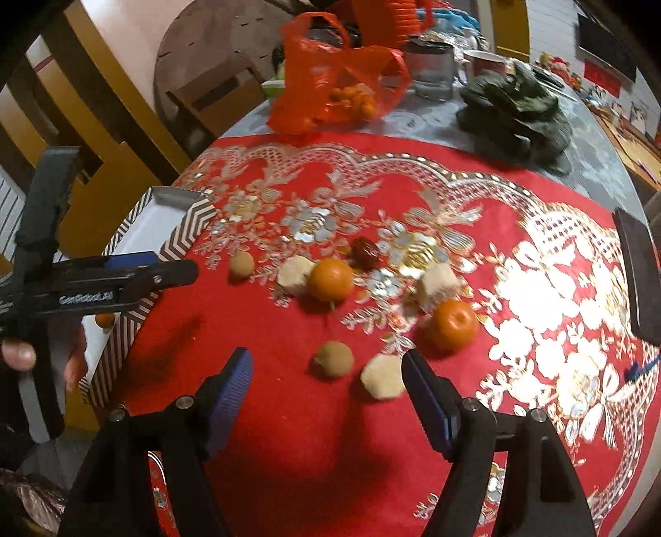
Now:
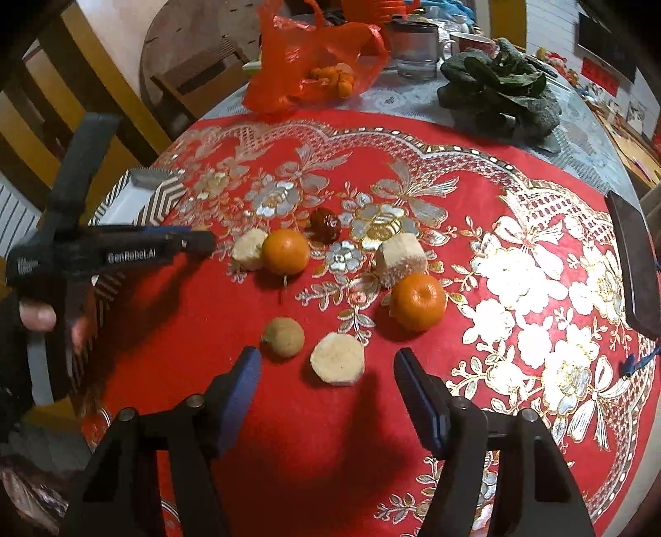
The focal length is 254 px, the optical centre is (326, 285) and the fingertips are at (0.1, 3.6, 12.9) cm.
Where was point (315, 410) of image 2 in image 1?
[363, 422]
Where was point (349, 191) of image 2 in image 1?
[384, 219]
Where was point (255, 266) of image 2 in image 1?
[299, 292]
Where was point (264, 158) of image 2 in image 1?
[295, 182]
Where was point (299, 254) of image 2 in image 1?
[346, 283]
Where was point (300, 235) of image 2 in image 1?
[344, 264]
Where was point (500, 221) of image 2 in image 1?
[519, 246]
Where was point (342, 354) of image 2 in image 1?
[389, 373]
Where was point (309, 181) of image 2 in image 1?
[344, 208]
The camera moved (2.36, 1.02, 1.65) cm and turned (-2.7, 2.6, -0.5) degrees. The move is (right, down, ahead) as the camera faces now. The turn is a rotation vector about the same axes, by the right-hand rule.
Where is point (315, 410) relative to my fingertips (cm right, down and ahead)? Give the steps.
In image 1: (363, 422)
Lens distortion: too large to triangulate
Estimated depth ≈ 14.1 cm
Right of the camera ≈ -0.7 cm
Down from the camera ≈ 7.6 cm
From the fingertips = (right, down, depth) − fingertips = (-0.7, 7.6, 14.1) − (0.1, 3.6, 12.9) = (-0.8, 4.0, 1.2) cm
If I closed now, would that point be between the fingertips? no
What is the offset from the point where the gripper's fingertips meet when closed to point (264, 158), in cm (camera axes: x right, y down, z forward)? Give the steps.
In image 1: (295, 182)
Lens distortion: too large to triangulate
Estimated depth ≈ 26.3 cm
Right of the camera ≈ -7.2 cm
Down from the camera ≈ -14.7 cm
From the fingertips = (right, down, depth) − fingertips = (-7.2, -14.7, 26.3) − (0.1, 3.6, 12.9) = (-7.3, -18.3, 13.4) cm
If I closed now, would that point be between the fingertips? no
